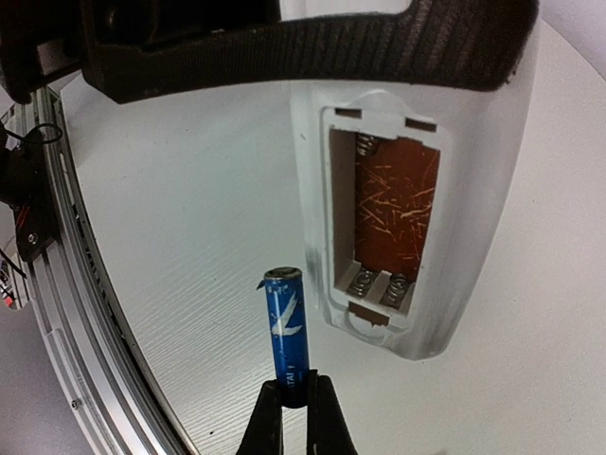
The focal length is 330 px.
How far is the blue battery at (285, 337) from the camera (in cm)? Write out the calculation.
True size ~ 1.0 cm
Opposite edges: (272, 339), (306, 336)
Apparent size = sqrt((306 - 272)**2 + (339 - 336)**2) = 34 px
Distance = focal length * true size / apparent size = 330 * 1.0 / 34 = 9.7 cm
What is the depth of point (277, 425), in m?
0.069
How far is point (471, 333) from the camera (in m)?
0.245
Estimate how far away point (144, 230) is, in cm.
30.9
